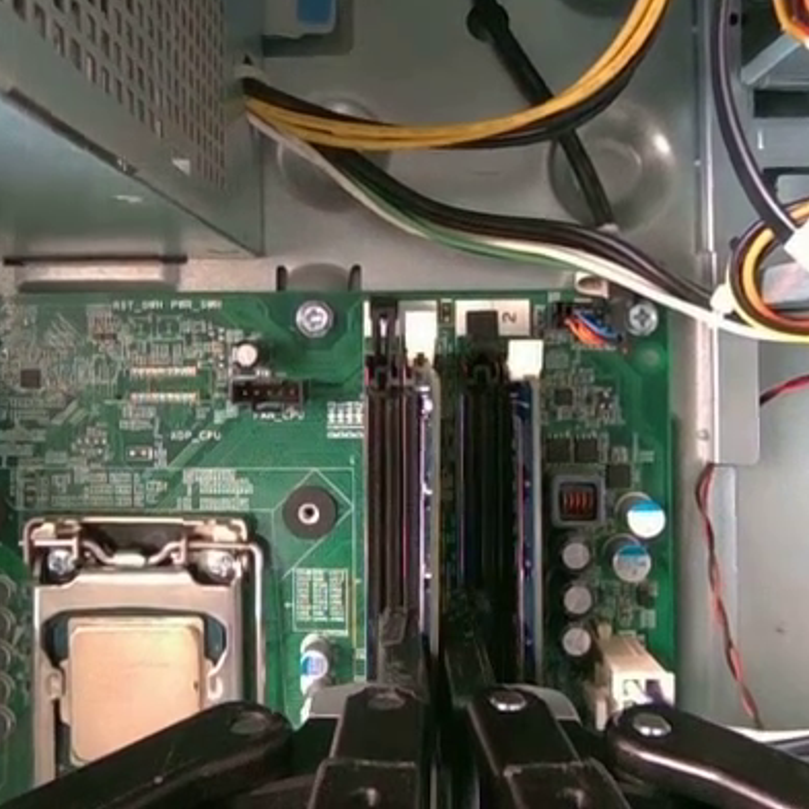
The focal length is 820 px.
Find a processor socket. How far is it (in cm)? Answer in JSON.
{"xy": [136, 651], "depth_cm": 17.7}
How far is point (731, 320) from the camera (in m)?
0.167
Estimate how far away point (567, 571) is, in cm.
17.2
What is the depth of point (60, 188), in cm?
11.0
